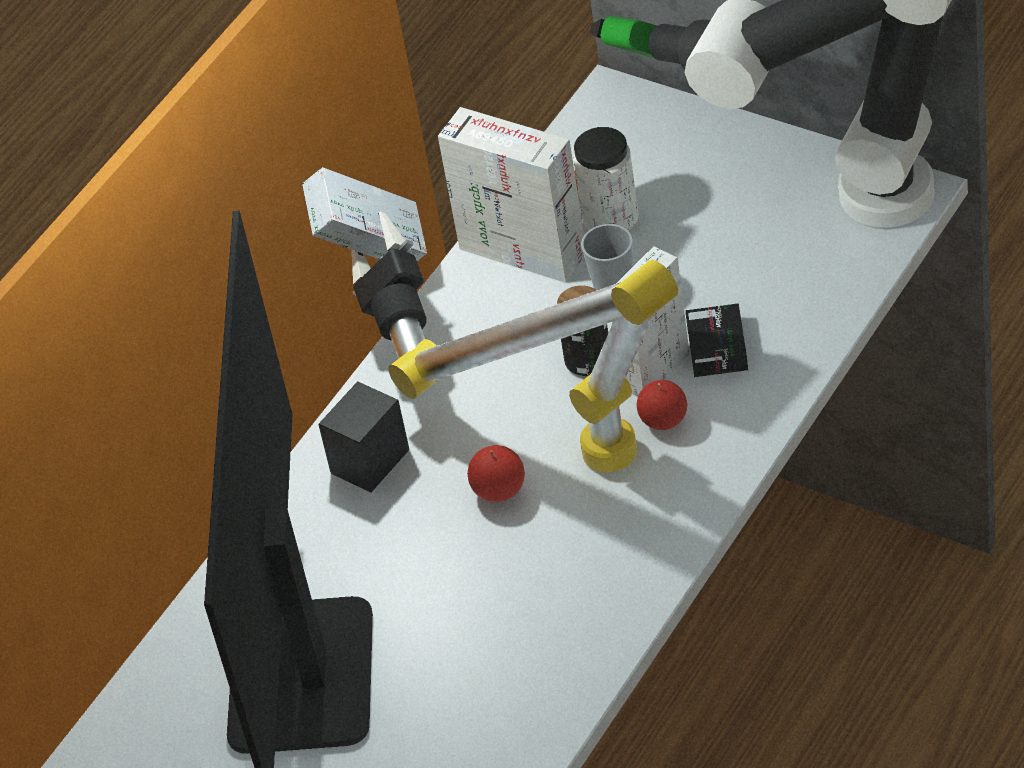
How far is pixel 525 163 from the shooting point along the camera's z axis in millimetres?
4184

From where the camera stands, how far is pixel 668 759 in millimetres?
4782

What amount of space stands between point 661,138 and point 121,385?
2.651ft

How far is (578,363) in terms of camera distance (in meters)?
4.186

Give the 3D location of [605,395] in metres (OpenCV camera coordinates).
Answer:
(0.114, 0.014, 3.992)

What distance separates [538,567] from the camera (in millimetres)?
4007

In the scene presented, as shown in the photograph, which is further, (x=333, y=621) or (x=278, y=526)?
(x=333, y=621)

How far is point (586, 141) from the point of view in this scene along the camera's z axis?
429.6cm

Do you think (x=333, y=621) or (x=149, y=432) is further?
(x=149, y=432)

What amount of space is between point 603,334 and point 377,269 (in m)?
0.301

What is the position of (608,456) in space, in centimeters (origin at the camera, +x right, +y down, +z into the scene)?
(12.0, 9.0, 407.0)

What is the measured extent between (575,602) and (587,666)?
0.099 meters

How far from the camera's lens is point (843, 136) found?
14.648 feet

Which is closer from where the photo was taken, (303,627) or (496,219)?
(303,627)

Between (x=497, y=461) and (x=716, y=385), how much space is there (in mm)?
319

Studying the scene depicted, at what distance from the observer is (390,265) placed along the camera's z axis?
4.178 metres

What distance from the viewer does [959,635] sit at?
4.867 m
